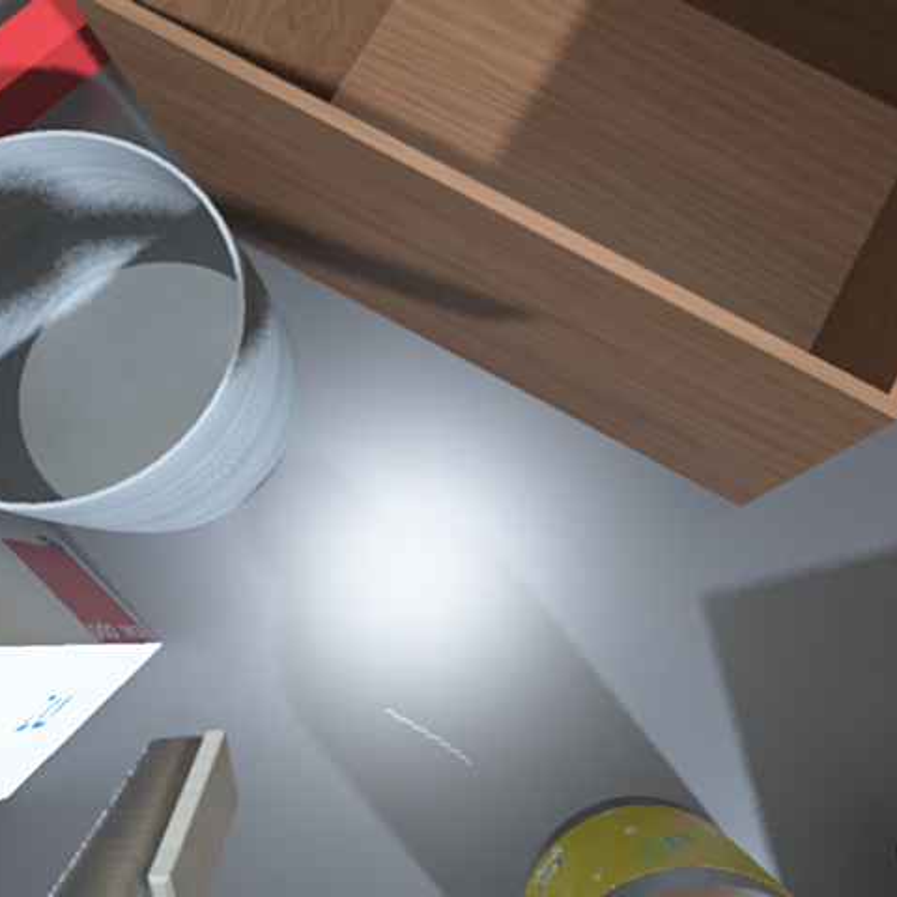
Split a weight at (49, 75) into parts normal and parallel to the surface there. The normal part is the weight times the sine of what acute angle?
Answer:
0°
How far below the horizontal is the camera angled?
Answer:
79°
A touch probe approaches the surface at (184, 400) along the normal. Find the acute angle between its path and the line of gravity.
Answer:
0°
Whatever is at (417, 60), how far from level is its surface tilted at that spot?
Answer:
0°
